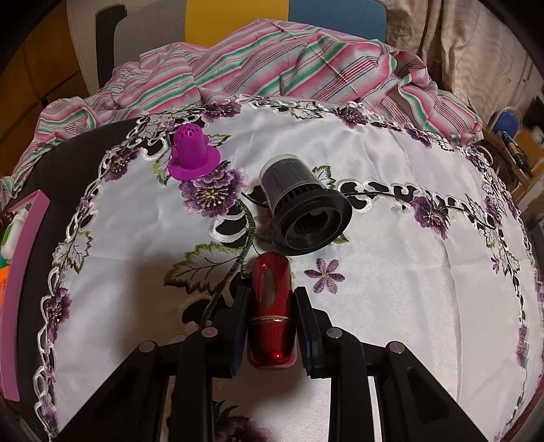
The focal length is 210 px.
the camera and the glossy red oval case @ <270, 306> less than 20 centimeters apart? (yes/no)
Yes.

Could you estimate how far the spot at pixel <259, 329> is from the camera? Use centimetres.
It's roughly 9.9 centimeters from the lens.

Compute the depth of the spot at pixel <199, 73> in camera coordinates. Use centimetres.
Looks like 39.1 centimeters.

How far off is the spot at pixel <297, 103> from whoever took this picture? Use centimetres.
The camera is 28.3 centimeters from the spot at pixel <297, 103>.

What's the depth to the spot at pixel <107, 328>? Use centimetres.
Its depth is about 11.4 centimeters.

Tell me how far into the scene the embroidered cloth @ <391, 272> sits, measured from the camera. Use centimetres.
15.2 centimeters, roughly.

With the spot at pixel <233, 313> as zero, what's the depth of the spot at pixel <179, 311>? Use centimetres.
Roughly 3.5 centimeters farther from the camera.

